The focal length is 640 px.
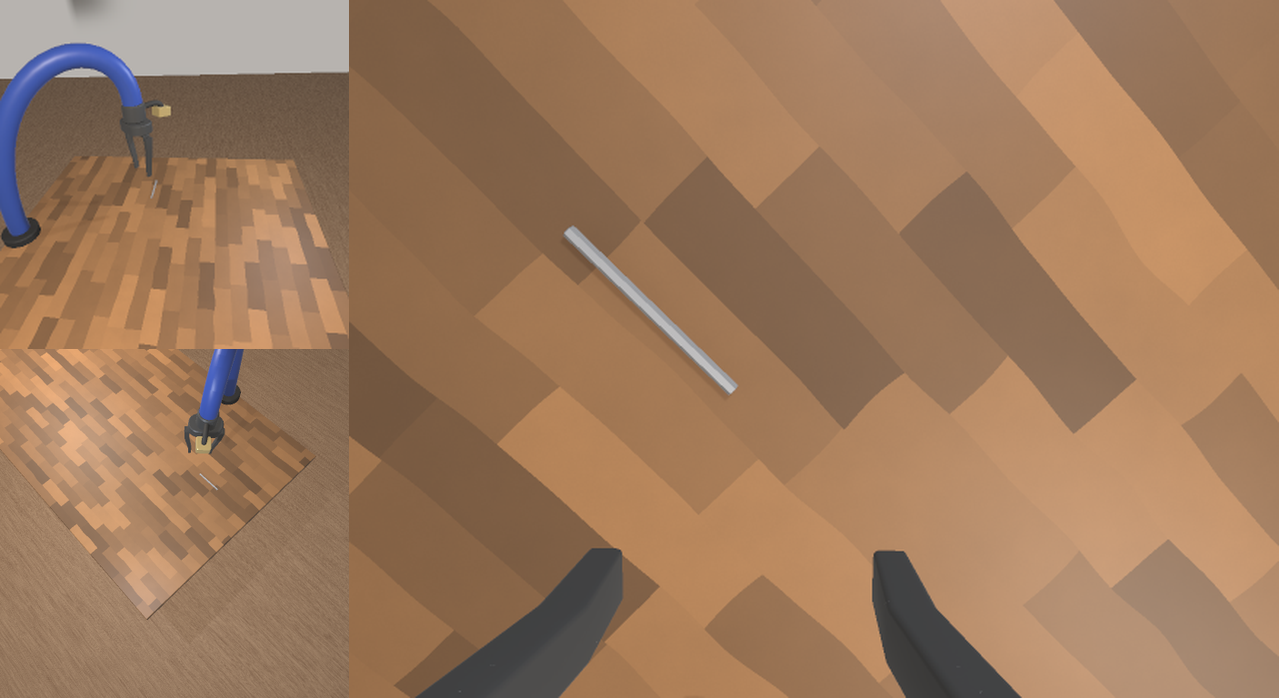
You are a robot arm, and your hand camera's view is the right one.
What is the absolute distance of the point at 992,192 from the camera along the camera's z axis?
243 millimetres

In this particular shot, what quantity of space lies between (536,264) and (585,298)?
0.021 m

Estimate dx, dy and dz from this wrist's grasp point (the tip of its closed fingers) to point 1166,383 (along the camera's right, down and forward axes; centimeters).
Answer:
(15.9, -3.7, 11.9)

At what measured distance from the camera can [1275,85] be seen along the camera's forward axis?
246mm

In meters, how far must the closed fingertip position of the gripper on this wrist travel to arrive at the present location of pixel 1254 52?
0.265

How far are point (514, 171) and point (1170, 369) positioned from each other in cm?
26.3

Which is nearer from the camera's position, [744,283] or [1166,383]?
[744,283]

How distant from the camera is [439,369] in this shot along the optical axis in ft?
0.767

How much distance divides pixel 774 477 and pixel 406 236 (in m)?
0.159

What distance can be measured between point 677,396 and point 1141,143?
0.202m

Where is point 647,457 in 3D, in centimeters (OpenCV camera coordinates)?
(-6.4, 4.2, 24.6)

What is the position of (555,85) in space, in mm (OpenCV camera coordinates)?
(-90, -92, 222)

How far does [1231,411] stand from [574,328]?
0.267 meters

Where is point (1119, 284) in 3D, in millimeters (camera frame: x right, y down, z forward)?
(121, -26, 253)

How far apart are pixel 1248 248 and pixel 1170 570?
139 millimetres

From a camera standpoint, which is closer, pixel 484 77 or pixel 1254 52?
pixel 484 77

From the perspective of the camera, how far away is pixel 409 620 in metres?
0.248

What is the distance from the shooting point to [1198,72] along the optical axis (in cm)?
24.3

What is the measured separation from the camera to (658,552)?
9.95 inches

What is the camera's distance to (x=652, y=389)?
0.795 feet

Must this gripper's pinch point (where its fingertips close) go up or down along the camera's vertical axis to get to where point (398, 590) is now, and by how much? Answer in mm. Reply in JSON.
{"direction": "down", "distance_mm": 42}

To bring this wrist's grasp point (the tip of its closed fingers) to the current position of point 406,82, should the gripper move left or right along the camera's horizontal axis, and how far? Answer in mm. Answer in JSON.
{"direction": "left", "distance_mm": 124}

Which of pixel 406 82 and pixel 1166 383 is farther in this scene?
pixel 1166 383

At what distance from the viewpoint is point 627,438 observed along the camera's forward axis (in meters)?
0.244

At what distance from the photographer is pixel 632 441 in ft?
0.803
